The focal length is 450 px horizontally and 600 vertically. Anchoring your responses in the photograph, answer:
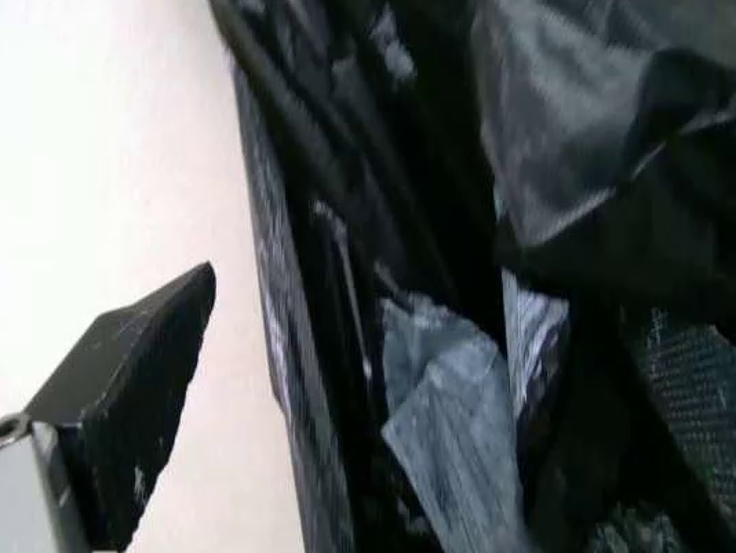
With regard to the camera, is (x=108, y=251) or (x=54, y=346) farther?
(x=54, y=346)

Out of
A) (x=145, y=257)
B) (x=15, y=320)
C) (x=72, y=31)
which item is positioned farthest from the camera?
(x=15, y=320)

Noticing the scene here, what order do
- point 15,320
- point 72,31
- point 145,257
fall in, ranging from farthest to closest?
point 15,320
point 145,257
point 72,31

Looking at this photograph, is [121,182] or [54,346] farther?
[54,346]

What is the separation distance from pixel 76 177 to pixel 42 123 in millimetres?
27

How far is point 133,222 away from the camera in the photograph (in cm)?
25.6

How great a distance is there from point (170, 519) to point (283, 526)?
120 millimetres

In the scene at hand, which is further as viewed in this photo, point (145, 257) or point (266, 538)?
point (266, 538)

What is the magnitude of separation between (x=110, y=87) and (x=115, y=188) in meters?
0.05

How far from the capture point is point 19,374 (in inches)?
14.13

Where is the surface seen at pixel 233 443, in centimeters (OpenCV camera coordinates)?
(-9.7, 9.0, 31.9)

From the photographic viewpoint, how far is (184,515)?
384 mm

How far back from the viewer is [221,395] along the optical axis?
301 mm

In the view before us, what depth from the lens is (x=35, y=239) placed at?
28.4cm

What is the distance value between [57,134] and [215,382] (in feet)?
0.47

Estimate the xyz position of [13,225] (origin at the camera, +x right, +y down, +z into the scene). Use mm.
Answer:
(-234, -25, 285)

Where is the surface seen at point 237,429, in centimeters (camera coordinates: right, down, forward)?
(-9.1, 8.0, 31.1)

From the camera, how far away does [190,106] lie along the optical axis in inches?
8.40

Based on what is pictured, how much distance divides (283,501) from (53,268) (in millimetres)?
201

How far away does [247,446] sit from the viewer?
0.32 m

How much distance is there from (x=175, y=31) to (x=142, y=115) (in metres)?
0.04

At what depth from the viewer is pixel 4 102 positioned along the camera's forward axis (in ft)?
0.80

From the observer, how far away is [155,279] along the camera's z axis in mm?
270
